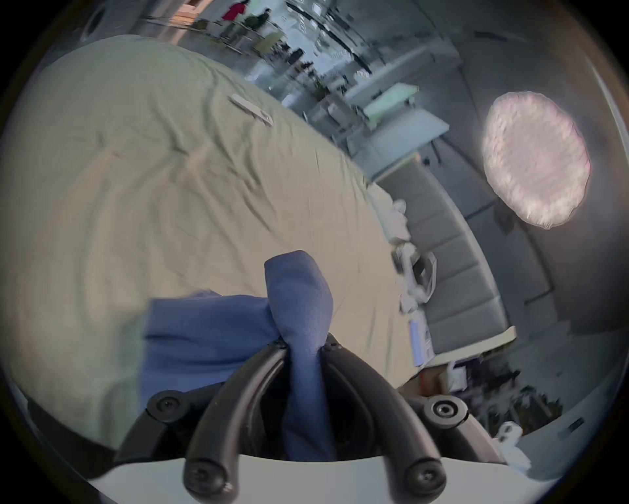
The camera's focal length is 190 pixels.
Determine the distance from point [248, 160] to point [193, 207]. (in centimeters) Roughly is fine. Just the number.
18

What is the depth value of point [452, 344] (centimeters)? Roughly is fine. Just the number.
57

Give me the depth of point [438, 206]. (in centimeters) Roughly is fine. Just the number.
81

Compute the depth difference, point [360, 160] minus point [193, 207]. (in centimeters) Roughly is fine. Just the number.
298

